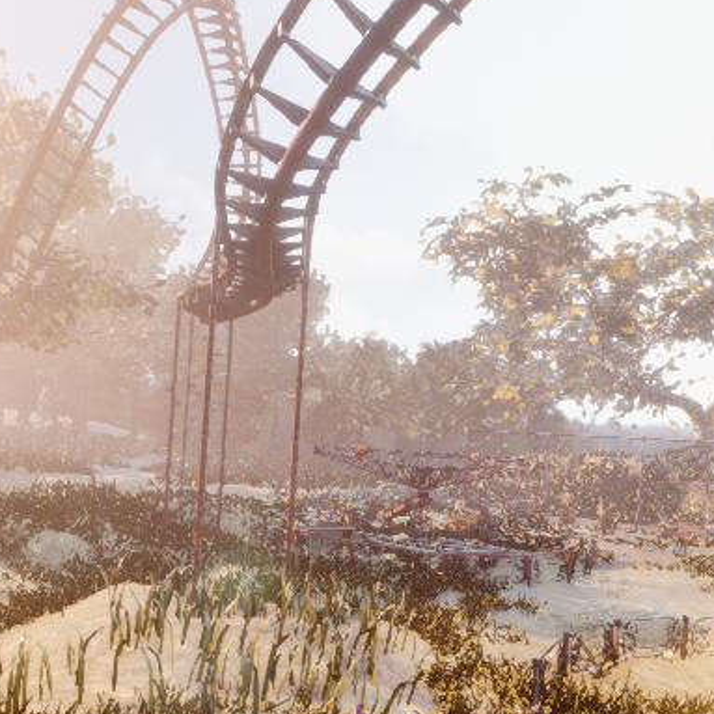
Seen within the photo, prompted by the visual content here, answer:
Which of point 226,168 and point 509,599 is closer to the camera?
point 226,168

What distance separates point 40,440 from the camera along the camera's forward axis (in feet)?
180

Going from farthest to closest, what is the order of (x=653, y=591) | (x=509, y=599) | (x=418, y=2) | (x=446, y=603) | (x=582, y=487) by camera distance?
(x=582, y=487) > (x=653, y=591) > (x=509, y=599) > (x=446, y=603) > (x=418, y=2)

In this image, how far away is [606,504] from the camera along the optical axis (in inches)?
1841

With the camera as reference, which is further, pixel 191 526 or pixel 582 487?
pixel 582 487

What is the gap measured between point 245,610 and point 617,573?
1669cm

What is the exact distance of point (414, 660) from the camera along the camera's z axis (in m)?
12.0

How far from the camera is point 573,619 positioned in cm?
1599

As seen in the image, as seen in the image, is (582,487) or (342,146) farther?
(582,487)

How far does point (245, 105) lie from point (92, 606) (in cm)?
1093

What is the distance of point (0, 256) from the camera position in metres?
22.9

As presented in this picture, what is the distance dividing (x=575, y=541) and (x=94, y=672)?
26556 millimetres

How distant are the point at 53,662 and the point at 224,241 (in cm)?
1011

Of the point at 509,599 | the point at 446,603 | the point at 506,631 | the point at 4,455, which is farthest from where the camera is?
the point at 4,455

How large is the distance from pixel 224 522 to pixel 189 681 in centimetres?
1980

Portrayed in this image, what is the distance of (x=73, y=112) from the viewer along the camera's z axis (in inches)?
1243

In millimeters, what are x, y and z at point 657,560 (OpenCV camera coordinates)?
(13139, 9134, 26875)

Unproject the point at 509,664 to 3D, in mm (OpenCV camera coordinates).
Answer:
(3081, 6290, 11783)

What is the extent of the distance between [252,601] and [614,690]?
25.0 ft

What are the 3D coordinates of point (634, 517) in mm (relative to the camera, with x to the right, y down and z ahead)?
(19752, 11792, 43967)

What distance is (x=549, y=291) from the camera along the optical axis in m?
53.1

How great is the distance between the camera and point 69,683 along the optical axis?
7.77 meters

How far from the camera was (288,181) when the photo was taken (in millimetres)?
11925
